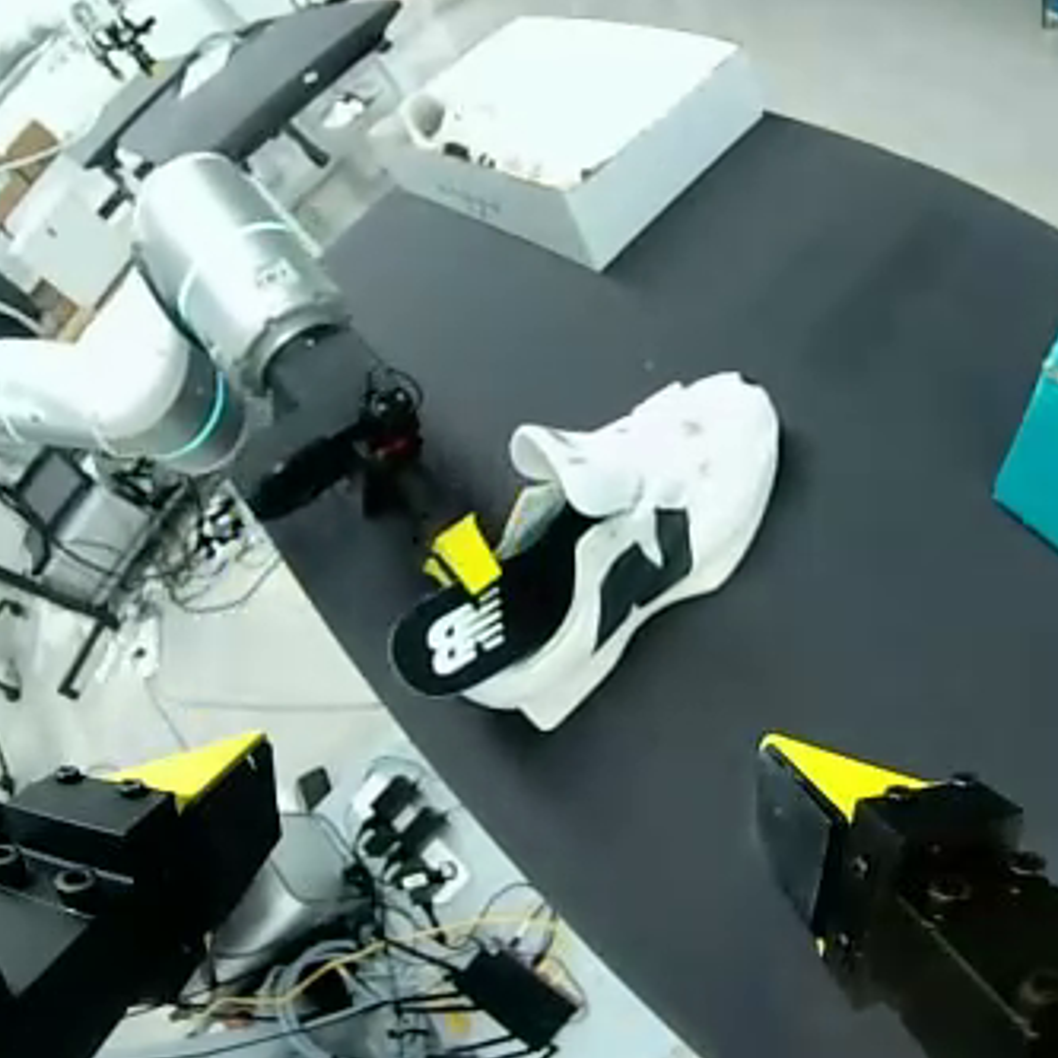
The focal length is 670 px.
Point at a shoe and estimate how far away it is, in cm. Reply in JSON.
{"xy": [637, 516], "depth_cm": 39.8}
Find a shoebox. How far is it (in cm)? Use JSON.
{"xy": [560, 135], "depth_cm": 57.8}
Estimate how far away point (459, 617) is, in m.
0.40
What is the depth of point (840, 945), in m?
0.08
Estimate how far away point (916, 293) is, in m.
0.47
